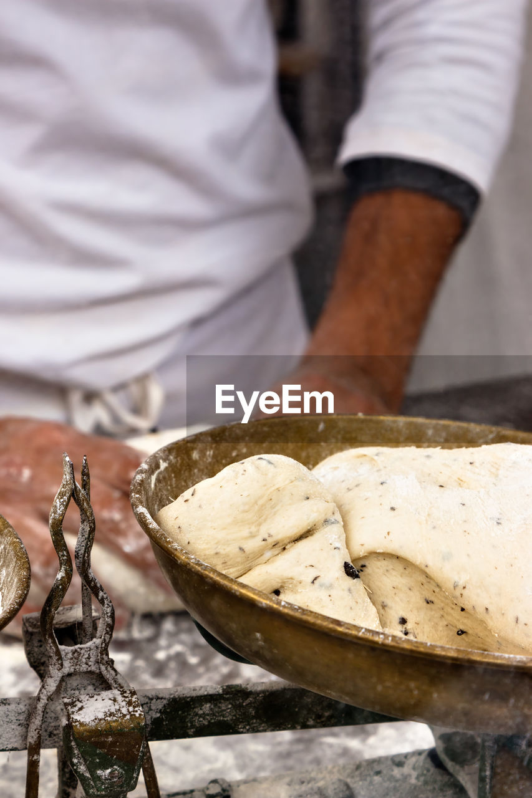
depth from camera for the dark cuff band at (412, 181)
101.1cm
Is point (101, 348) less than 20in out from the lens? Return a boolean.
false
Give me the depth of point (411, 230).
101.9cm
